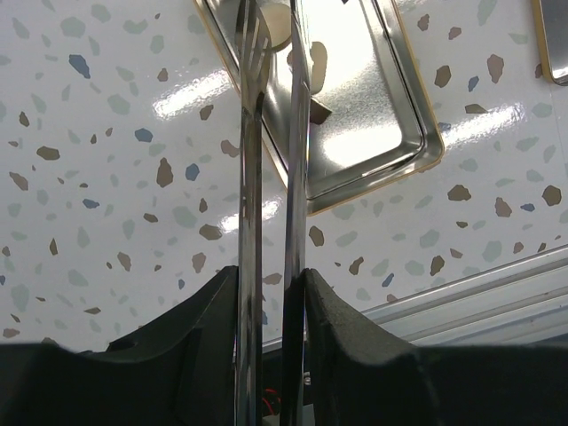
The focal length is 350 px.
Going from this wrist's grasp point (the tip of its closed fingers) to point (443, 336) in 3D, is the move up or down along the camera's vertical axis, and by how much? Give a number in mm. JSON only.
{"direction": "down", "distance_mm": 96}

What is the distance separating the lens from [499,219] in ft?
0.99

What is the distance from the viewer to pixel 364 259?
321 mm

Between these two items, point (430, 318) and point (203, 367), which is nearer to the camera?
point (203, 367)

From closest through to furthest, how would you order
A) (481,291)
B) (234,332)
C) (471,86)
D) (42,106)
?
(234,332) < (471,86) < (42,106) < (481,291)

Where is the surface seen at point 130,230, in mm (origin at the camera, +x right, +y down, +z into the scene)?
(-152, 14, 327)

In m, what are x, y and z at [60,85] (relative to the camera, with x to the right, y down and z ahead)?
(-0.193, -0.110, 0.289)

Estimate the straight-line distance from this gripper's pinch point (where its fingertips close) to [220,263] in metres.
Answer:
0.19

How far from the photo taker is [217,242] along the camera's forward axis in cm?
32.6

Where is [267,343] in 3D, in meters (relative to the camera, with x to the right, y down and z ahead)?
(-0.023, 0.131, 0.355)

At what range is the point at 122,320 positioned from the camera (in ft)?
1.19

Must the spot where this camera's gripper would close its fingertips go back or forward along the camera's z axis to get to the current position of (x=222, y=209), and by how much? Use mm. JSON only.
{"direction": "forward", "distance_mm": 167}

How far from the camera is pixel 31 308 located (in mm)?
363

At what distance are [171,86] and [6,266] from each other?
25.7cm

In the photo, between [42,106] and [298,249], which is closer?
[298,249]

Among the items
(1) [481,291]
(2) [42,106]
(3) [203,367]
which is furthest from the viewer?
(1) [481,291]

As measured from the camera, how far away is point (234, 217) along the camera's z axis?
0.32 meters

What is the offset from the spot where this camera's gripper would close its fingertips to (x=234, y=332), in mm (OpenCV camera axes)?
(-12, 19, -20)

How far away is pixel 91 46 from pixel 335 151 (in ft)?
0.71

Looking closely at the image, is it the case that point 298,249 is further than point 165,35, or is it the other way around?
point 165,35

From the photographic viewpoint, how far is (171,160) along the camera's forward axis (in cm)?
30.3

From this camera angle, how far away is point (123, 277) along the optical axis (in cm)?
34.4

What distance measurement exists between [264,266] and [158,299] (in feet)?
0.39

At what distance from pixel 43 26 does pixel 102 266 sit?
0.701ft

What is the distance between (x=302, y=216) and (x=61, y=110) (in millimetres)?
269

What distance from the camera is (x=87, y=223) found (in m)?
0.33

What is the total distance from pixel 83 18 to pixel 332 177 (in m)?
0.24
